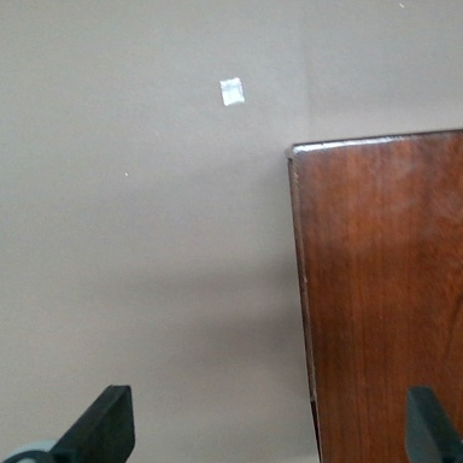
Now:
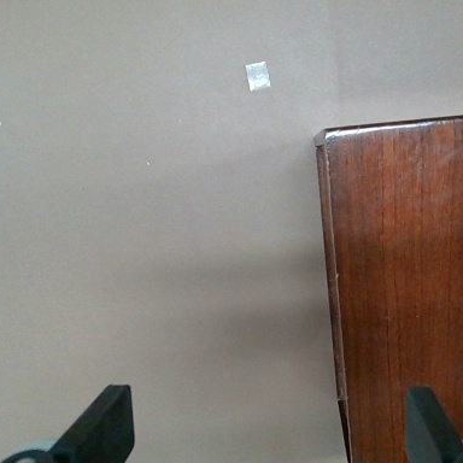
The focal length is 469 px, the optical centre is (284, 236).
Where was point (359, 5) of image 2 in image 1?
[328, 26]
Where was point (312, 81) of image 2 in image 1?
[284, 97]
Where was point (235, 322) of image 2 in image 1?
[211, 327]
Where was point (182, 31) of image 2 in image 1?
[159, 49]
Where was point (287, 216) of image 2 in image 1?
[261, 224]
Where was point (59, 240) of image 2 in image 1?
[38, 249]
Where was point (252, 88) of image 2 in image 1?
[227, 103]
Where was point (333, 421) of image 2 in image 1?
[306, 421]
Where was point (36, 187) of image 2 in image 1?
[15, 197]
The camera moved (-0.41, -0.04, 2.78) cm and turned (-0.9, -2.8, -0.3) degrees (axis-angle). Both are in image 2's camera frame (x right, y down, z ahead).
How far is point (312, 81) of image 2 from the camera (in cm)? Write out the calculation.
Match in image 1: (284, 97)
Lens distortion: small
With the camera's turn undone = (284, 97) rotated by (0.9, 2.8, 0.3) degrees = (308, 89)
Parallax in y = 89 - 81 = 8 px, too small to triangulate
Depth ≈ 54.3 cm
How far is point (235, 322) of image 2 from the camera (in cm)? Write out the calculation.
Match in image 1: (211, 327)
Lens distortion: small
With the camera's turn undone = (211, 327) rotated by (0.9, 2.8, 0.3) degrees = (234, 319)
Parallax in y = 319 - 322 = -3 px, too small to triangulate
Depth ≈ 59.5 cm
